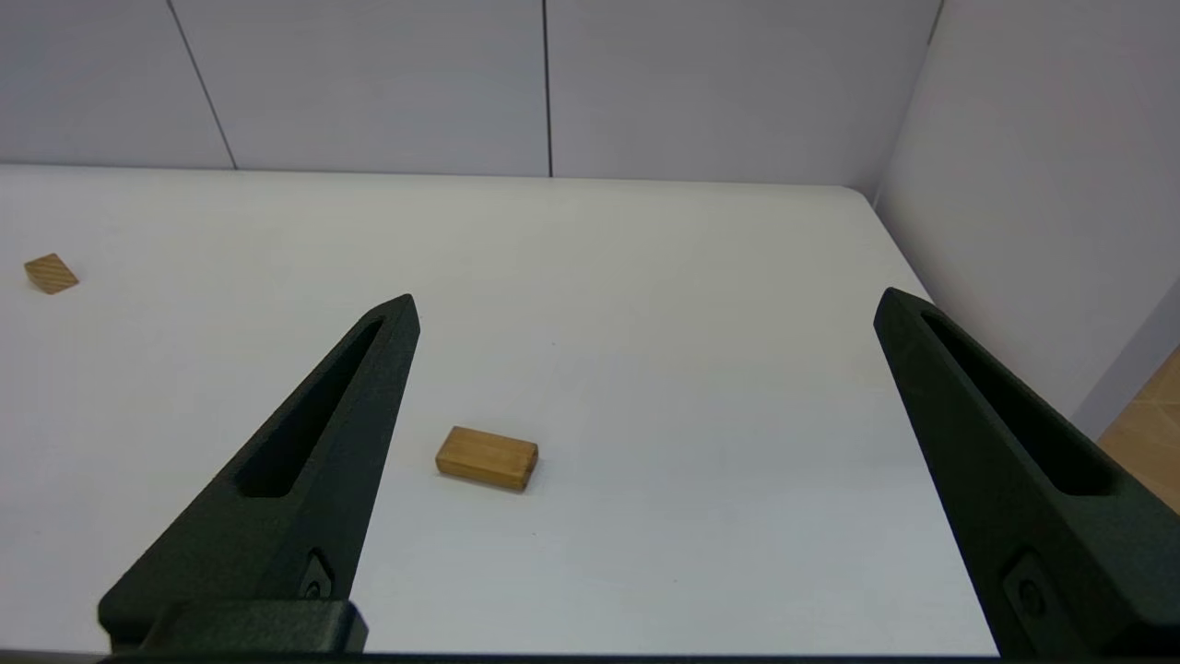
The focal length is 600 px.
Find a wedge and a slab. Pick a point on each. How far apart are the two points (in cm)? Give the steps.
Wedge: at (50, 273), depth ≈ 50.6 cm
Slab: at (487, 457), depth ≈ 34.0 cm
Gap across the image ≈ 42.1 cm
Depth gap = 50.6 - 34.0 = 16.6 cm
Total distance = √(gap across the image² + depth gap²) = √(42.1² + 16.6²) = 45.3 cm
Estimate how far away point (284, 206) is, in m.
0.617
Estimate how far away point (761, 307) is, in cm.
47.3
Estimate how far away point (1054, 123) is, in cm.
39.4
